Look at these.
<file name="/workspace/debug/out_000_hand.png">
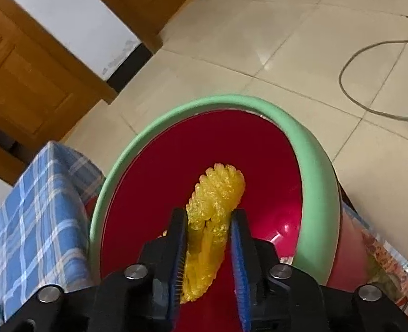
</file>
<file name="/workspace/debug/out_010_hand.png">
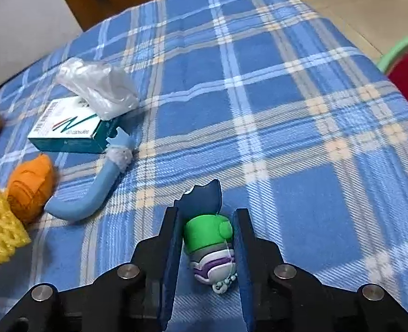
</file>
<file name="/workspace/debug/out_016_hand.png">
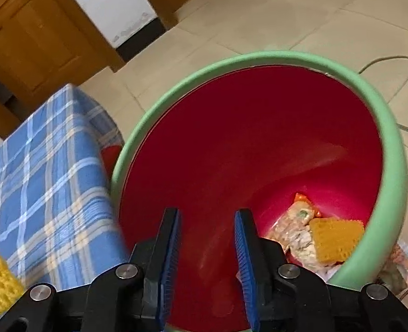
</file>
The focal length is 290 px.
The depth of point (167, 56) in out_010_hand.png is 26 cm.
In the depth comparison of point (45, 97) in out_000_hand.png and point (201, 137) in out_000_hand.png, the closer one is point (201, 137) in out_000_hand.png.
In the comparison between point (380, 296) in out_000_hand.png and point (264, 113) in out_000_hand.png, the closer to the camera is point (380, 296) in out_000_hand.png.
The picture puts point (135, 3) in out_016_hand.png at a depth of 156 cm.
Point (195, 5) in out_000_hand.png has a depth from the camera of 188 cm.
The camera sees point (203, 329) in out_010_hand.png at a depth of 12 cm.
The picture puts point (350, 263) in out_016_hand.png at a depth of 11 cm.
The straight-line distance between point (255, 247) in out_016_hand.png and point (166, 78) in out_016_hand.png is 140 cm.
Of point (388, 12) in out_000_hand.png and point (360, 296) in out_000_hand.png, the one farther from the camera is point (388, 12) in out_000_hand.png.
